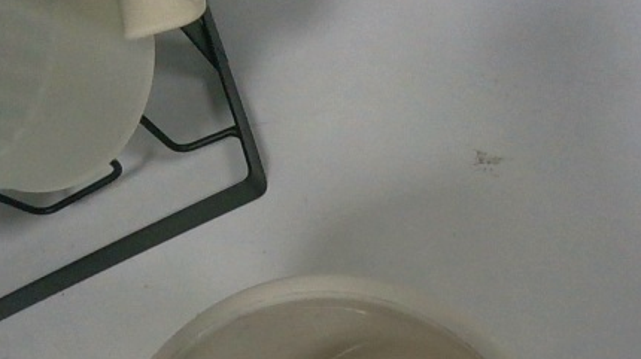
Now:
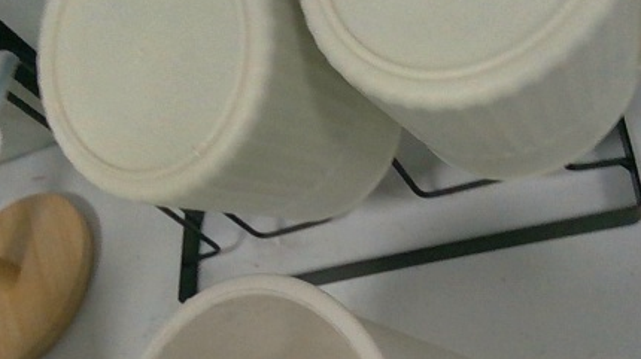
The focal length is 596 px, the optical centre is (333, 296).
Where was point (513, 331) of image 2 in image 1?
[163, 341]
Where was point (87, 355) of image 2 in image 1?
out of view
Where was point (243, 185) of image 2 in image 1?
out of view
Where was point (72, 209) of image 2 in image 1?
out of view
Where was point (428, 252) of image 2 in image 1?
[67, 273]
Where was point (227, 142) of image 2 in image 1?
out of view
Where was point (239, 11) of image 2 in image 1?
out of view
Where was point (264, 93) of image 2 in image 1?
out of view
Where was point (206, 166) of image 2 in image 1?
out of view
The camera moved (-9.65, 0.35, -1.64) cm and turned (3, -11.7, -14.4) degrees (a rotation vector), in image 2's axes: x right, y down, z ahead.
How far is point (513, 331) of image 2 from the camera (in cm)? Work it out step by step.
In image 1: (163, 341)
Lens distortion: small
Without the rotation = (163, 341) rotated by (-3, 11.7, 14.4) degrees = (278, 343)
Shift in x = 278 - 513 = -235 px
Pixels from centre = 278 - 333 = -55 px
Depth = (focal length × move right - pixels from centre × move ahead) / shift = (596 × (-9.65) - (-55) × (-1.64)) / (-235) = (-5751.4 - 90.2) / (-235) = -5841.6 / (-235) = 24.9 cm
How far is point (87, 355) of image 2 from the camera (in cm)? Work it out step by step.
In image 1: out of view, so can't triangulate
Depth ≈ 34.5 cm
